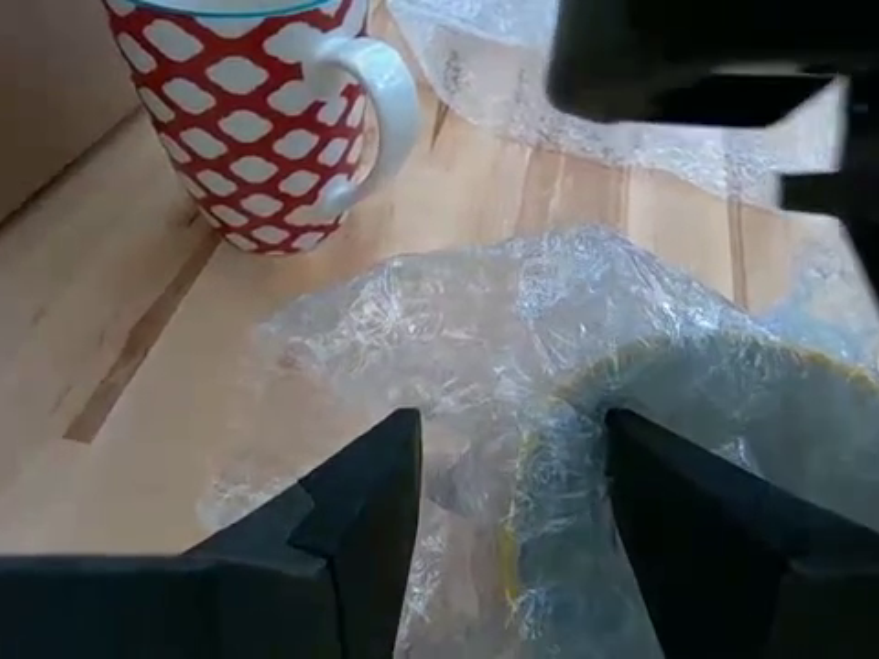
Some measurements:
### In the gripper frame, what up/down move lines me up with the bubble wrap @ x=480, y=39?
It's 10.2 cm up in the gripper's frame.

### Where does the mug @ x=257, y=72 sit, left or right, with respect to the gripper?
For the mug @ x=257, y=72, it's left.

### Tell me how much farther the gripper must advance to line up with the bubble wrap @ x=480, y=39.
Estimated 30.0 cm.

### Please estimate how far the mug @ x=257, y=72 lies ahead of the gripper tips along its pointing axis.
The mug @ x=257, y=72 is 9.1 cm ahead.

